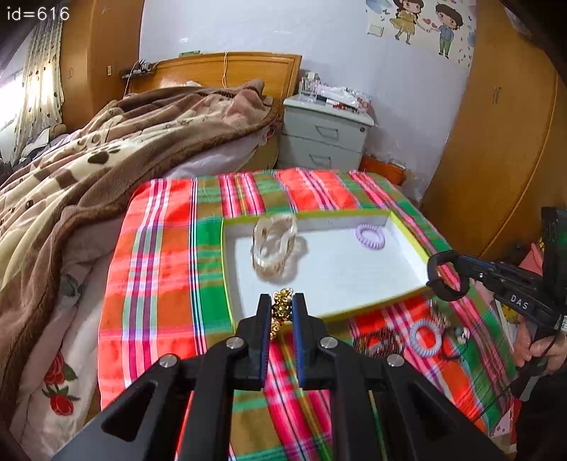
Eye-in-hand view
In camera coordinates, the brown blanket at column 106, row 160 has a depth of 49.4 cm.
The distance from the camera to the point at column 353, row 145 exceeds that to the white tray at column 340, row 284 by 60.9 cm.
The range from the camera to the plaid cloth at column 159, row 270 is 24.1 cm.
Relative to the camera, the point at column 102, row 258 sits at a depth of 33.9 cm.
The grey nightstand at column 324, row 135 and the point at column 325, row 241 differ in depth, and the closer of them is the point at column 325, row 241.
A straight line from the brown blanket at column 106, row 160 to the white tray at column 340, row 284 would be 74.7 cm long.
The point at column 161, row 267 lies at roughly 24.3 cm from the camera.
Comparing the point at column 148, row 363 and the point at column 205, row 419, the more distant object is the point at column 148, row 363.
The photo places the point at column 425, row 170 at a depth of 120.2 cm.
